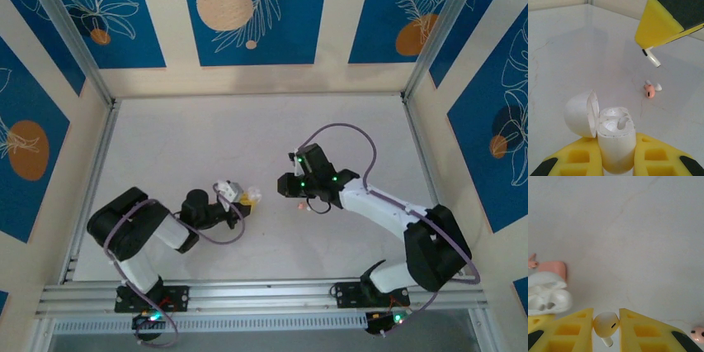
**Question:** Work out how far the small pink hook near (531, 262) is from the camera's viewpoint. (Unit: centimetres)
**Answer:** About 27.1 cm.

**Question:** Work out how far the white earbud near (605, 325) is from the camera's viewpoint. (Unit: centimetres)
**Answer:** About 8.4 cm.

**Question:** Work out how far the surface at (633, 291) is from the camera's viewpoint. (Unit: centimetres)
**Answer:** About 19.3 cm.

**Question:** Work out how far the surface at (635, 190) is from the camera's viewpoint. (Unit: centimetres)
**Answer:** About 20.2 cm.

**Question:** Work out how far the surface at (621, 298) is from the camera's viewpoint. (Unit: centimetres)
**Answer:** About 19.9 cm.

